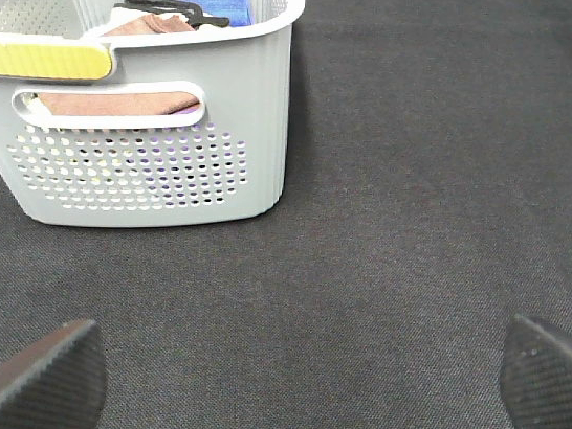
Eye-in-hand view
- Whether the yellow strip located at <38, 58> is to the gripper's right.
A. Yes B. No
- B.
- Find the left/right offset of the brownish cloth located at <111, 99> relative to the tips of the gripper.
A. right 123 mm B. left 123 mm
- B.
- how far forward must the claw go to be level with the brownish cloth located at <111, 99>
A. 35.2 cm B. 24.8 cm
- B.
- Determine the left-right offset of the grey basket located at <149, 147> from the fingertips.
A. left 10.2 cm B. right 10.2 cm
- A.
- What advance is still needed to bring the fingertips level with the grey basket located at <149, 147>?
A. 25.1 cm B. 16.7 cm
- A.
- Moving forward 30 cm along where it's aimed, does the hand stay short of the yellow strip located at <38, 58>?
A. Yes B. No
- B.
